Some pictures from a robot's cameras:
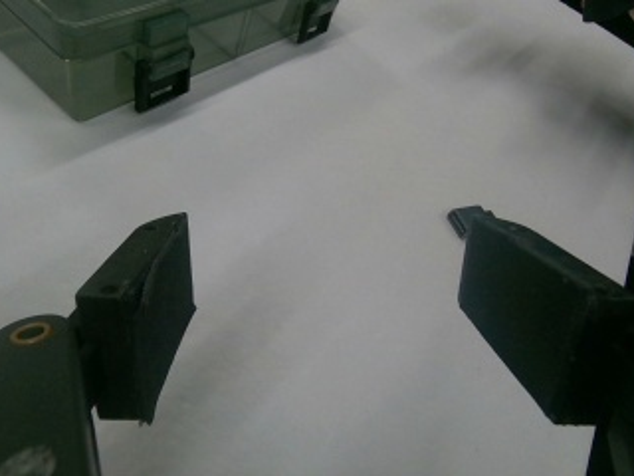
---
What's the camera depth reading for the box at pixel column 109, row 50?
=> ~151 millimeters
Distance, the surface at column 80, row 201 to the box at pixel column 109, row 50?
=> ~56 millimeters
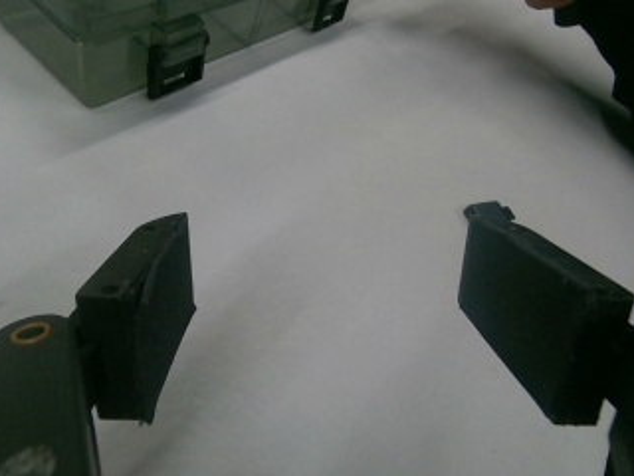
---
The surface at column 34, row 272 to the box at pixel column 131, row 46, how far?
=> ~89 millimeters
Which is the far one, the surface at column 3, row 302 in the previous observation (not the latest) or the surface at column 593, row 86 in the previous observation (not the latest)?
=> the surface at column 593, row 86 in the previous observation (not the latest)
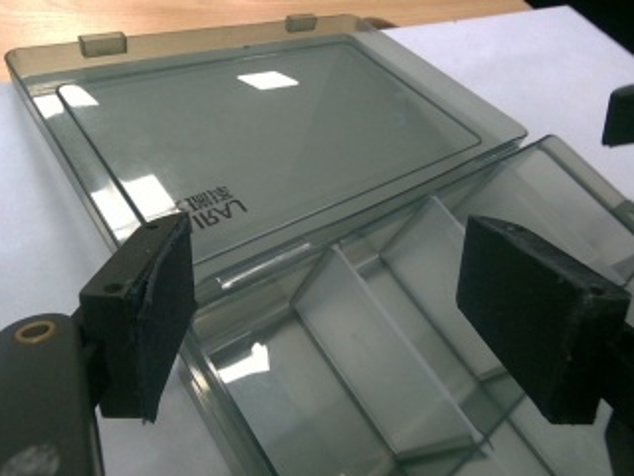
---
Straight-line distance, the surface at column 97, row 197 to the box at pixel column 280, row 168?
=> ~79 millimeters
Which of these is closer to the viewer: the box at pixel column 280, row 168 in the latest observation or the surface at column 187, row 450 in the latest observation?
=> the surface at column 187, row 450 in the latest observation
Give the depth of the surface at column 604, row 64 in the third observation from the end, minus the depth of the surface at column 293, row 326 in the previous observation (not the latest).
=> 270 millimeters
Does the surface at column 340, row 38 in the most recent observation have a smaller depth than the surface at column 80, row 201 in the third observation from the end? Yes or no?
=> no
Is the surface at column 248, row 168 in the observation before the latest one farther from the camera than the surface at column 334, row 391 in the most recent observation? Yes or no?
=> yes
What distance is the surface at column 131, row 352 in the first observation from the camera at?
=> ~65 millimeters
